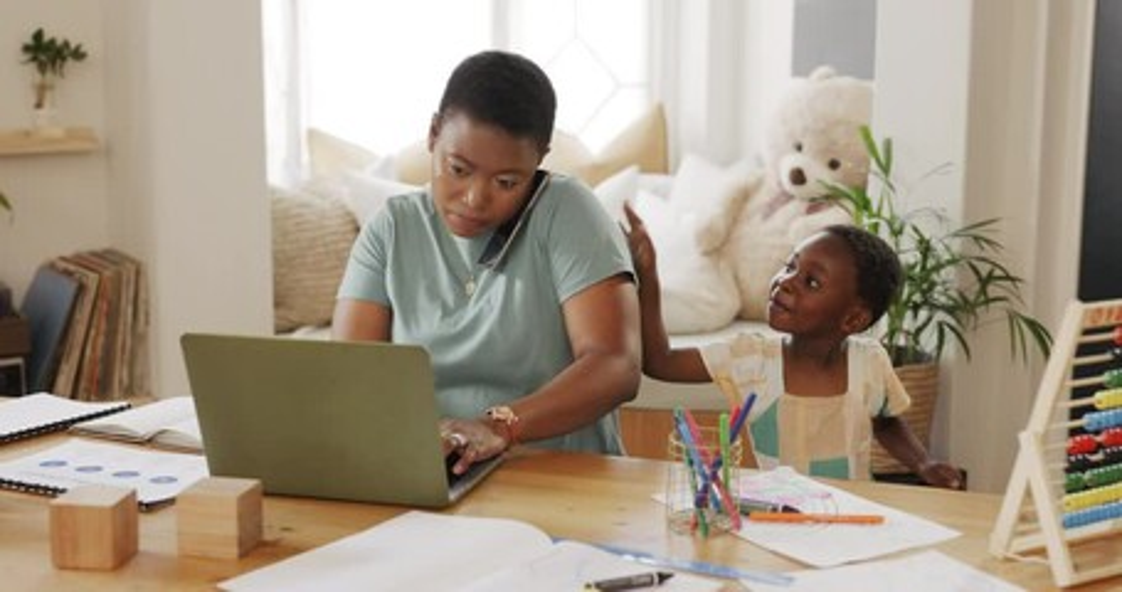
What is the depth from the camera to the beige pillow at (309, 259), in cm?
397.5
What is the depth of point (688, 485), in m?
1.621
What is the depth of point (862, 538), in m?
1.597
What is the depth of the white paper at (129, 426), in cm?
200.0
